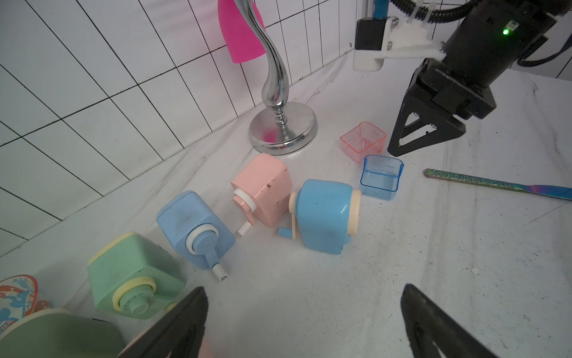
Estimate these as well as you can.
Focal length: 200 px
The axial distance from the jaws to the blue tray located at (382,178) is 0.215 m.
With respect to the gripper tips, the lateral displacement of the blue tray located at (382,178) is 0.133 m right.
